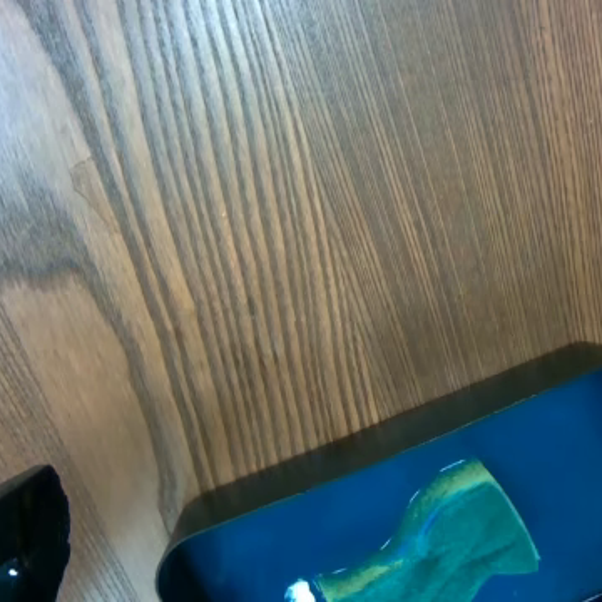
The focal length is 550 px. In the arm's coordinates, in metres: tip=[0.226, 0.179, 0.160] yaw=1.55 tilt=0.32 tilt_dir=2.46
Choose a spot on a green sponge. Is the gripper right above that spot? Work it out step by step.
Green sponge: at (455, 527)
Going straight down, the gripper lands at: (264, 300)
Error right in the picture ≈ 0.091 m
Error up in the picture ≈ -0.115 m
Picture right, in the arm's axes = (cos(yaw), sin(yaw)) = (cos(1.55), sin(1.55)) = (0.021, 1.000)
Picture up, in the arm's axes = (-sin(yaw), cos(yaw)) = (-1.000, 0.021)
Move = error right * picture right + error up * picture up = 0.091 * (0.021, 1.000) + (-0.115) * (-1.000, 0.021) = (0.117, 0.089) m
New position = tip + move = (0.226, 0.179) + (0.117, 0.089) = (0.343, 0.268) m
Length of the move = sqrt(0.117^2 + 0.089^2) = 0.147 m
Lined up (within 0.02 m)? 0.147 >= 0.02, so no
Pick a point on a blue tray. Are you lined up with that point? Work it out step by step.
Blue tray: at (589, 420)
Going straight down, the gripper lands at: (264, 300)
Error right in the picture ≈ 0.184 m
Error up in the picture ≈ -0.076 m
Picture right, in the arm's axes = (cos(yaw), sin(yaw)) = (cos(1.55), sin(1.55)) = (0.021, 1.000)
Picture up, in the arm's axes = (-sin(yaw), cos(yaw)) = (-1.000, 0.021)
Move = error right * picture right + error up * picture up = 0.184 * (0.021, 1.000) + (-0.076) * (-1.000, 0.021) = (0.080, 0.182) m
New position = tip + move = (0.226, 0.179) + (0.080, 0.182) = (0.306, 0.361) m
Length of the move = sqrt(0.080^2 + 0.182^2) = 0.199 m
Lined up (within 0.02 m)? 0.199 >= 0.02, so no
